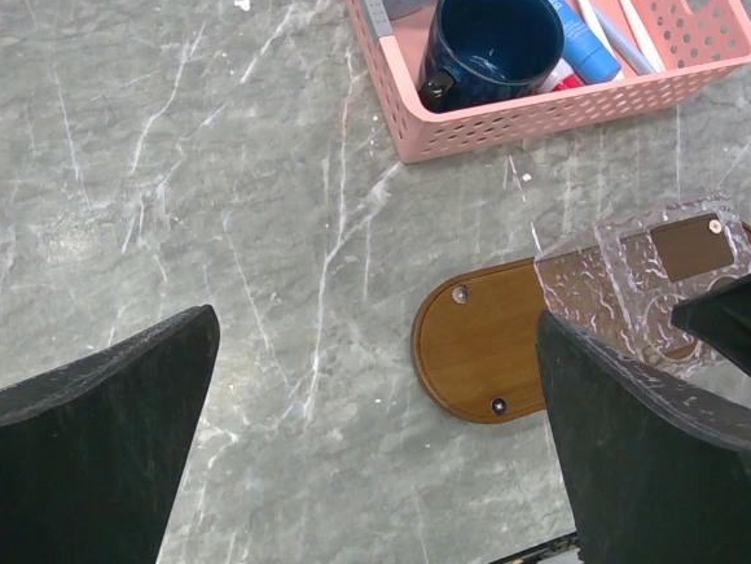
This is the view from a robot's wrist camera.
Operator: What's the distance from my viewpoint to the dark-blue mug?
(1) 0.67m
(2) 0.42m
Robot: 2
Operator: Does the blue toothpaste tube sit on the left-hand side of the gripper in this picture?
(1) Yes
(2) No
Robot: 2
Operator: How far across, left or right, is the dark-blue mug from the jaws?
(1) left: 0.08m
(2) right: 0.08m
Robot: 2
Operator: How much further along its pointing direction must the tool tip go to reach the level of the blue toothpaste tube?
(1) 0.22m
(2) 0.14m
(3) 0.52m
(4) 0.34m
Robot: 4
